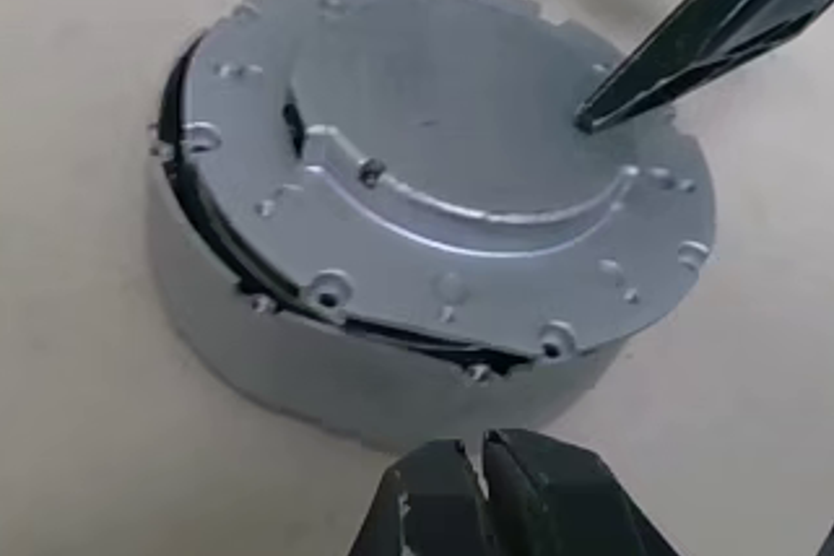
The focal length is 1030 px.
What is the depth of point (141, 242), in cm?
17.9
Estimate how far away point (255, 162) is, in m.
0.156
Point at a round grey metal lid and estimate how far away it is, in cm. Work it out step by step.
Position in the image: (380, 139)
Opposite edges: (183, 107), (713, 212)
Span in pixels = √((713 - 183)² + (212 - 107)²) = 540 px
Real span ≈ 8.8 cm
Depth = focal length × real span / span in pixels = 1030 × 8.8 / 540 = 16.8 cm
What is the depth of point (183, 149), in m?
0.158
